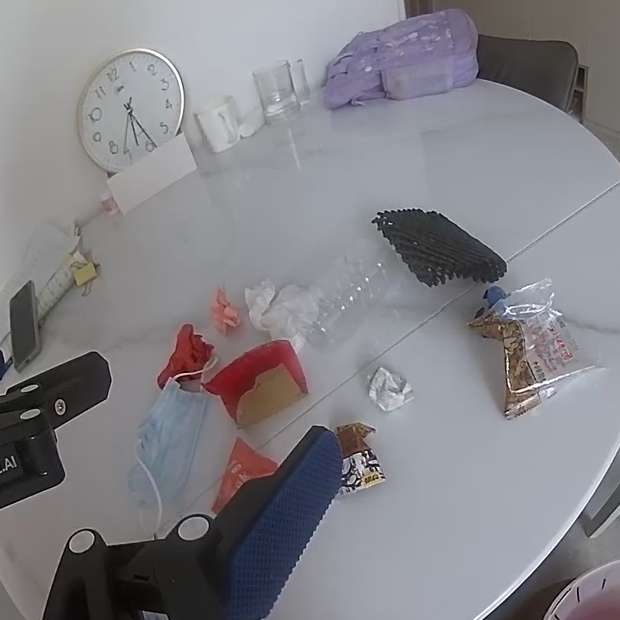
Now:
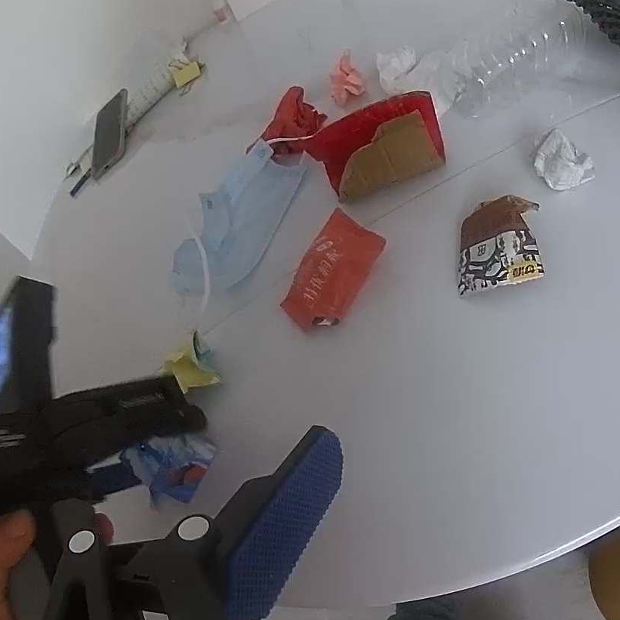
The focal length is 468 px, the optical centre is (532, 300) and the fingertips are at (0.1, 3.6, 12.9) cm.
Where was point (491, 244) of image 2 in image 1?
[347, 462]
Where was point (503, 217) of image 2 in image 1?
[351, 444]
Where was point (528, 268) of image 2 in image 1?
[374, 476]
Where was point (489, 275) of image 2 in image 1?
[349, 483]
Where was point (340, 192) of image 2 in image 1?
[237, 422]
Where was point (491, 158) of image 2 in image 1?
[341, 388]
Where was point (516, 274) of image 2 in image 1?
[367, 481]
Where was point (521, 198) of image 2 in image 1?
[362, 424]
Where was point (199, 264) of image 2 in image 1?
[148, 483]
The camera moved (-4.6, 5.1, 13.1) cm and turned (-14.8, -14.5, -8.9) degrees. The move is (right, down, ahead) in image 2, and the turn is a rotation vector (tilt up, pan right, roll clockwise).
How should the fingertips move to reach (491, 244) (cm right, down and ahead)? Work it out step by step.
Match in image 1: (347, 462)
Lens distortion: too large to triangulate
Depth by eye ≈ 26.5 cm
Right of the camera = (x - centre x) · depth / focal length = (491 - 532) · 26.5 / 468 = -2.3 cm
Down from the camera = (y - centre y) · depth / focal length = (244 - 300) · 26.5 / 468 = -3.2 cm
Offset = (right, down, depth) - fingertips = (-2.3, -3.2, 26.5) - (0.1, 3.6, 12.9) = (-2.4, -6.8, 13.6) cm
Is that point where the fingertips would close? no
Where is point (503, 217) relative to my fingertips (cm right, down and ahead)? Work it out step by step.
Match in image 1: (351, 444)
Lens distortion: too large to triangulate
Depth by eye ≈ 26.6 cm
Right of the camera = (x - centre x) · depth / focal length = (503 - 532) · 26.6 / 468 = -1.6 cm
Down from the camera = (y - centre y) · depth / focal length = (217 - 300) · 26.6 / 468 = -4.7 cm
Offset = (right, down, depth) - fingertips = (-1.6, -4.7, 26.6) - (0.1, 3.6, 12.9) = (-1.7, -8.3, 13.7) cm
Is that point where the fingertips would close? no
